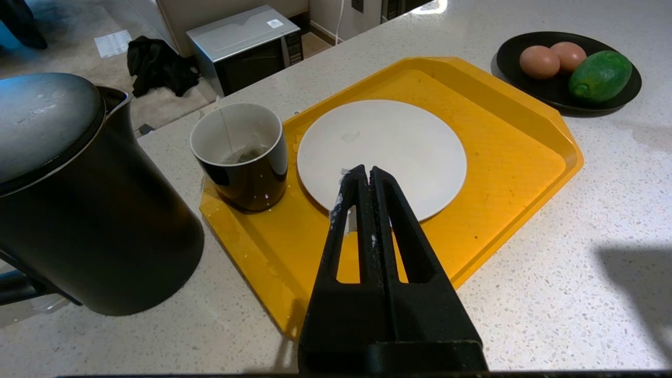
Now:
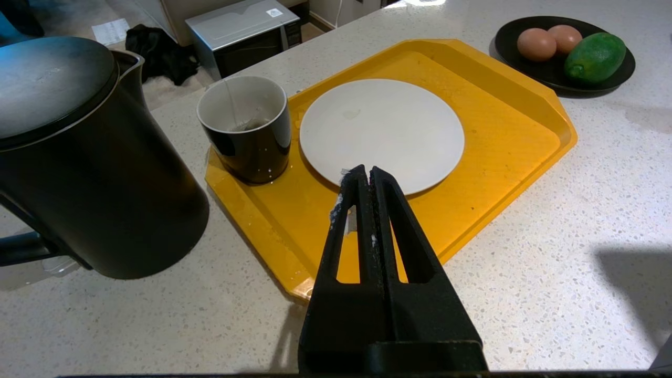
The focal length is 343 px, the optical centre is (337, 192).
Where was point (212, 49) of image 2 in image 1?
[213, 61]
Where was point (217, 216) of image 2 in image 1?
[212, 246]
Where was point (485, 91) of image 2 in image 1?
[487, 110]
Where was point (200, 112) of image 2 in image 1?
[193, 143]
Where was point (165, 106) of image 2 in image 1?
[161, 128]
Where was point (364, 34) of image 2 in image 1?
[363, 51]
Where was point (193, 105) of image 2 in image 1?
[188, 130]
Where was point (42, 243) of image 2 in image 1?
[29, 281]
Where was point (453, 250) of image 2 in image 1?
[456, 282]
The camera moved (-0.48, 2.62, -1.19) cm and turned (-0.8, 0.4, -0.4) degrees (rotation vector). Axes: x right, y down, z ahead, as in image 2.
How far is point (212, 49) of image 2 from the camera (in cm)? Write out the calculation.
Same point in image 1: (213, 61)
Lens distortion: small
Corrected for the turn = (213, 61) rotated by (0.8, -0.4, 0.4) degrees = (211, 54)
Shift in y = 54 - 49 = 5 px, too small to triangulate
Depth ≈ 156.6 cm
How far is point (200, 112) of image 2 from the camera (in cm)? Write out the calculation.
Same point in image 1: (193, 143)
Lens distortion: small
Corrected for the turn = (193, 143) rotated by (0.8, -0.4, 0.4) degrees = (190, 137)
Shift in y = 137 - 112 = 25 px
Pixels from centre = 137 - 192 = -55 px
Depth = (focal length * move down - pixels from centre * move ahead) / shift = (343 * 2.62 - (-55) * (-1.19)) / 25 = (898.66 - 65.45) / 25 = 833.21 / 25 = 33.3 cm
